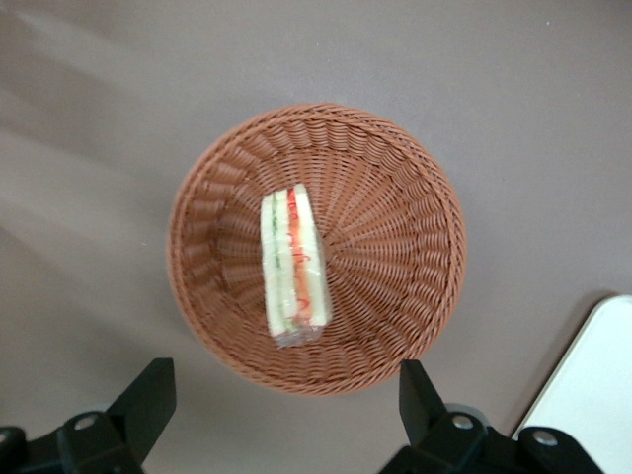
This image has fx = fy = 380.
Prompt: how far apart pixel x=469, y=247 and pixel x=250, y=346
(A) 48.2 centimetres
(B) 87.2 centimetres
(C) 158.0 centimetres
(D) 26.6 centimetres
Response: D

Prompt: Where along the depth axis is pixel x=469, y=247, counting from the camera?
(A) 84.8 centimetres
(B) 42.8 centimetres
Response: B

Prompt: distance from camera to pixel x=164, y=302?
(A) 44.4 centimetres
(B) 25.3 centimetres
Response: A

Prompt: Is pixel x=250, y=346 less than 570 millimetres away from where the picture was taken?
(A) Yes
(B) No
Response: A

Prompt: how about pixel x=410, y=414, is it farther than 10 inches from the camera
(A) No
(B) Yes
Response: A

